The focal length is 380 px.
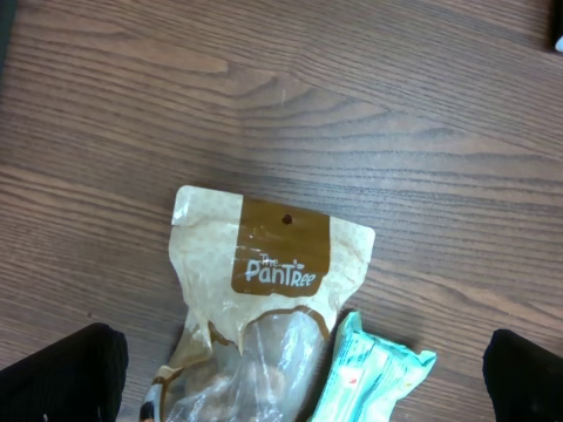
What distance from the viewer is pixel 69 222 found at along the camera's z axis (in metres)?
0.301

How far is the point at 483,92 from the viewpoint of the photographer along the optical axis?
30.0 cm

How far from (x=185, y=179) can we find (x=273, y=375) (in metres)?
0.160

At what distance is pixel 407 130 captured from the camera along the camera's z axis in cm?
30.1

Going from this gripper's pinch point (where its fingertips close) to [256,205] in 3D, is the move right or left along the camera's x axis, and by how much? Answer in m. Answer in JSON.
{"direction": "left", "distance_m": 0.021}

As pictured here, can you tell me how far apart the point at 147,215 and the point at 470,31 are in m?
0.297

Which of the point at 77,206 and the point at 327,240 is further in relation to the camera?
the point at 77,206

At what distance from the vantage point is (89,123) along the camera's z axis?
0.980ft

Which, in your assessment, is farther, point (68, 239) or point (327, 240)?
point (68, 239)

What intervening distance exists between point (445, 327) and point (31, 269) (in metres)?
0.333

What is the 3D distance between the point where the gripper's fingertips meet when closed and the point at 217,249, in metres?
0.161

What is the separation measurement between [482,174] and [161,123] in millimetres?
260

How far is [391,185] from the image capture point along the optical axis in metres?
0.302

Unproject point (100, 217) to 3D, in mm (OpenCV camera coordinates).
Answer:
(-140, 5, 302)

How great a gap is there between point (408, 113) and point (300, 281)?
0.525 ft

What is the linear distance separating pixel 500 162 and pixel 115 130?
308 mm

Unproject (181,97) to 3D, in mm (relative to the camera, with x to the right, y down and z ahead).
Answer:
(-77, -87, 299)

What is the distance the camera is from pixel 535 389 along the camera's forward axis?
0.074 meters

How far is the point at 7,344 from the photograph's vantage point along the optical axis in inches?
12.03

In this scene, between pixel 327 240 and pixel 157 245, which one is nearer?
pixel 327 240

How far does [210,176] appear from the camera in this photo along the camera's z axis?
0.301 metres

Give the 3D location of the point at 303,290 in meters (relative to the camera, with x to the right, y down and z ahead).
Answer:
(0.015, 0.055, 0.264)

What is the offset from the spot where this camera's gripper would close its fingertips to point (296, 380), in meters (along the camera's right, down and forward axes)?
(0.007, 0.092, 0.187)

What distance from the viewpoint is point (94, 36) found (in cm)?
29.7

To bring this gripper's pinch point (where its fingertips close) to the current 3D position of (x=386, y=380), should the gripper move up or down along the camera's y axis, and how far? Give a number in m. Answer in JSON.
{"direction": "down", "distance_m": 0.089}
